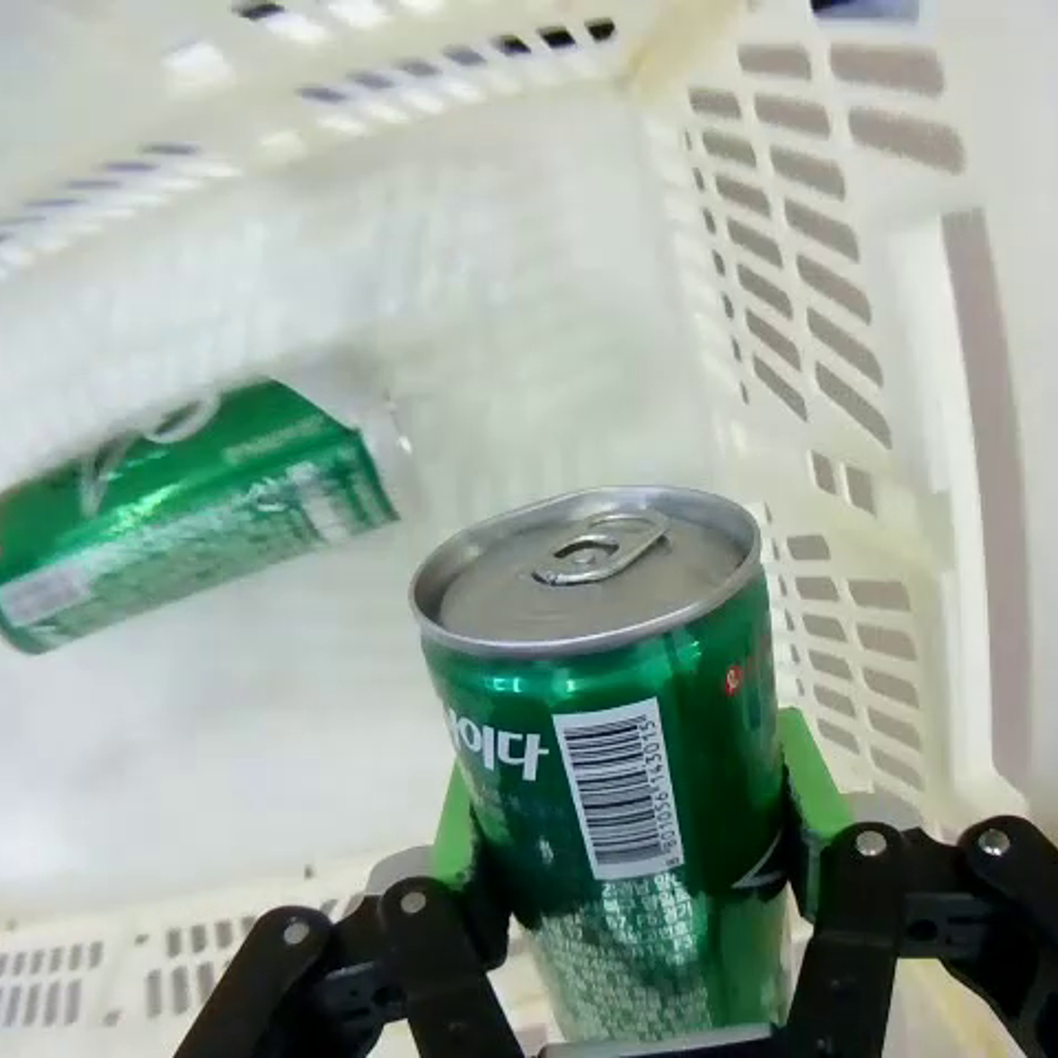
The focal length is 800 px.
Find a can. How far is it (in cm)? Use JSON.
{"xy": [596, 622], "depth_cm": 9.6}
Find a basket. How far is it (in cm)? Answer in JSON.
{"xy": [832, 265], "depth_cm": 14.8}
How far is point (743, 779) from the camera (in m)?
0.10
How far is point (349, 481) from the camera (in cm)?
20.7
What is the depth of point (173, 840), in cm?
26.4
